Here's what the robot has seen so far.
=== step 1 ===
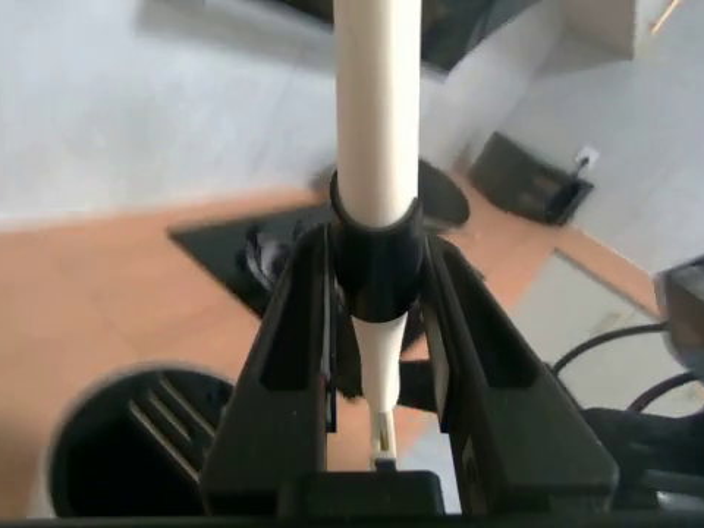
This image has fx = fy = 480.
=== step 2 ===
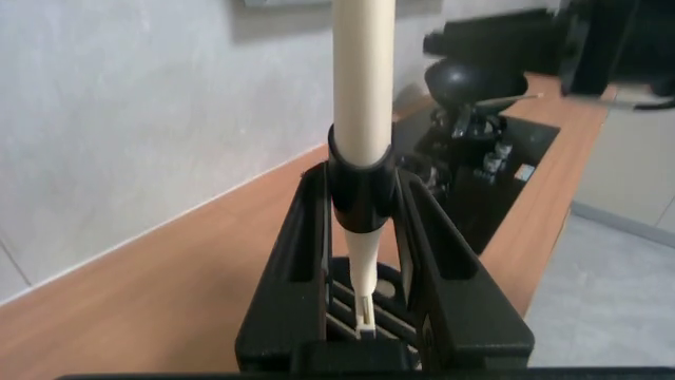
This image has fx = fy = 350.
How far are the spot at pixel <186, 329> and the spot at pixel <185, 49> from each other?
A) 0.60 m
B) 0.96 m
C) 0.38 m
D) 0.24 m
C) 0.38 m
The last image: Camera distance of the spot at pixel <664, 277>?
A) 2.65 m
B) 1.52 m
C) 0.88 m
B) 1.52 m
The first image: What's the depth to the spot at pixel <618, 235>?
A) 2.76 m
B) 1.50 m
B) 1.50 m
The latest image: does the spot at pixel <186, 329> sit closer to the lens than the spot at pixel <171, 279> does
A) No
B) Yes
B) Yes
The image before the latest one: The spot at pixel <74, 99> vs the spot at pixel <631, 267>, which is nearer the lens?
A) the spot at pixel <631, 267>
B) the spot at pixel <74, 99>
B) the spot at pixel <74, 99>
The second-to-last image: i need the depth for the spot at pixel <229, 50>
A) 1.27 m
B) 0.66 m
B) 0.66 m
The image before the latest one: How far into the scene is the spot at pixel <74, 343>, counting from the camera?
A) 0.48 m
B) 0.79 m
A) 0.48 m
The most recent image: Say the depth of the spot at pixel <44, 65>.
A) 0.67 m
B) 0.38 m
B) 0.38 m
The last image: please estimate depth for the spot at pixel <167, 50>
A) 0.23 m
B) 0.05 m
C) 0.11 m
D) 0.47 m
D) 0.47 m
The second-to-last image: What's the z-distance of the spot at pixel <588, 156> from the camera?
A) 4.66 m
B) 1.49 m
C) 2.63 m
B) 1.49 m
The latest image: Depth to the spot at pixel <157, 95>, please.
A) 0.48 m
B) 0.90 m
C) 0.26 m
A) 0.48 m
